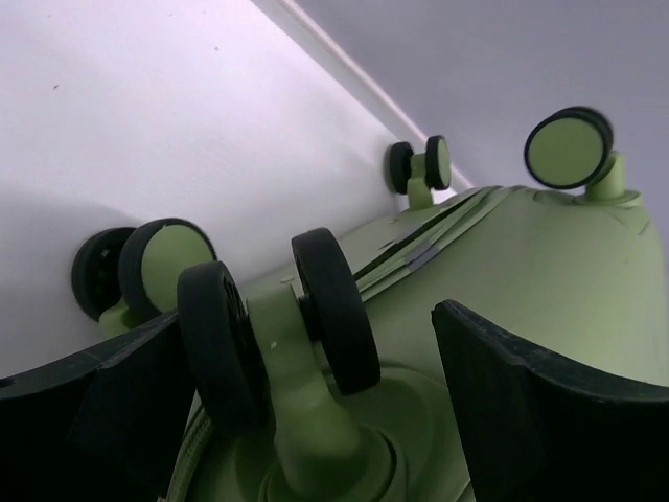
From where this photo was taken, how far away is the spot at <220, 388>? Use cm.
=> 10.4 cm
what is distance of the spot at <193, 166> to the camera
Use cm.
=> 26.2 cm
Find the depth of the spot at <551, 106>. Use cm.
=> 38.5 cm
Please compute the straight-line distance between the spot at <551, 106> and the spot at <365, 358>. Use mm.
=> 377 mm
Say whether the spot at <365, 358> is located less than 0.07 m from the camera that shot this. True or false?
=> False
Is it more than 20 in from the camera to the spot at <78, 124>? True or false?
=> False
